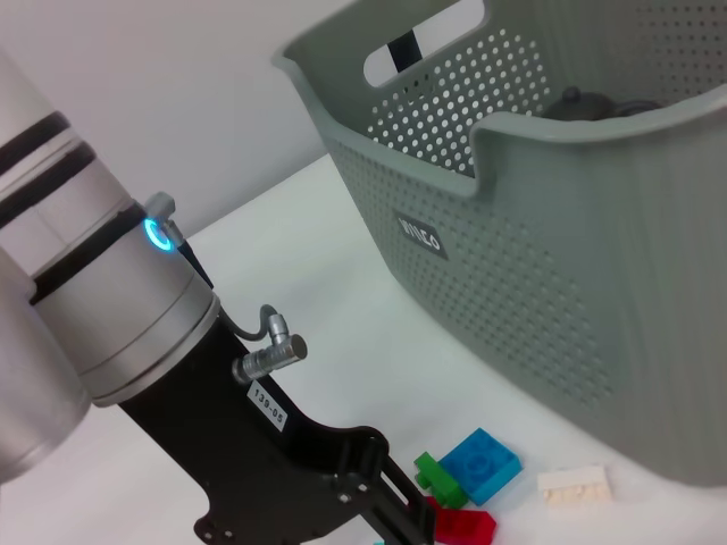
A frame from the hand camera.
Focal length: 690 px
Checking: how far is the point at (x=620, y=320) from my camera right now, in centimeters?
25.6 centimeters
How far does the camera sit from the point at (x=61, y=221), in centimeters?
23.4 centimeters
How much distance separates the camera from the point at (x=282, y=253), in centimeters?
65.7 centimeters
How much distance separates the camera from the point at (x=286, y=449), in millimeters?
278 millimeters
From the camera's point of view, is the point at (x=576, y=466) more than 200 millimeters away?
yep
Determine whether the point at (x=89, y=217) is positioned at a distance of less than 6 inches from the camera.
nope
